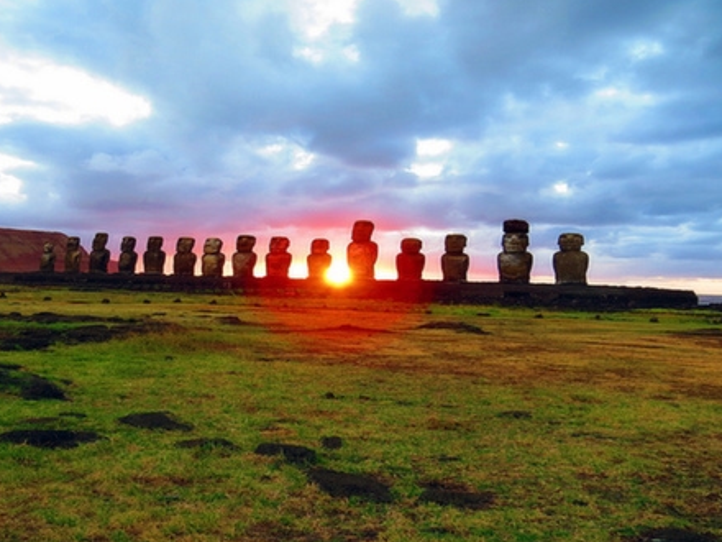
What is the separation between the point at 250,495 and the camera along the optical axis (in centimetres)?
442

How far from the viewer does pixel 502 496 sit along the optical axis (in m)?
4.56

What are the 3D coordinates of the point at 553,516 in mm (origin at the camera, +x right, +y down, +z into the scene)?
(1242, 1584, 4229)

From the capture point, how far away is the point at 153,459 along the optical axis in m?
5.10

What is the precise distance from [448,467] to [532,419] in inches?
82.7

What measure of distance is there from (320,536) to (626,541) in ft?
5.92

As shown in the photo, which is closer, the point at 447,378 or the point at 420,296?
the point at 447,378

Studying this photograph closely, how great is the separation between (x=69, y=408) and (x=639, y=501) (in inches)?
215

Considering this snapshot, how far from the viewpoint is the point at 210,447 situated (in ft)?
18.0

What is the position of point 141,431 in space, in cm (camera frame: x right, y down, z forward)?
(-202, 148, 592)

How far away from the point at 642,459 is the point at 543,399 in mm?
2482

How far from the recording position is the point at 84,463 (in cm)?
491

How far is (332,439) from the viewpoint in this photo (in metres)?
5.89

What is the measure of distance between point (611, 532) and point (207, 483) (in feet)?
8.84

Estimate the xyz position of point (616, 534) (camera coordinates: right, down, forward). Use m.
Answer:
(1.54, 1.60, 3.98)

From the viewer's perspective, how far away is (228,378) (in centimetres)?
887

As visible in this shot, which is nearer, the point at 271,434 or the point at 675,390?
the point at 271,434

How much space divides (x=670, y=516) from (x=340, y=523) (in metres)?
2.17

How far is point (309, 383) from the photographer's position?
8.72 m

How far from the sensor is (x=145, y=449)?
17.6ft

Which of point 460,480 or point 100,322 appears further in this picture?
point 100,322

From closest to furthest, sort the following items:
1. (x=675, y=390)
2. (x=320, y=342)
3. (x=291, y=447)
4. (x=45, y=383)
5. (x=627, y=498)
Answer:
(x=627, y=498), (x=291, y=447), (x=45, y=383), (x=675, y=390), (x=320, y=342)

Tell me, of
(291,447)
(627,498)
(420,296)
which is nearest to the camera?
(627,498)
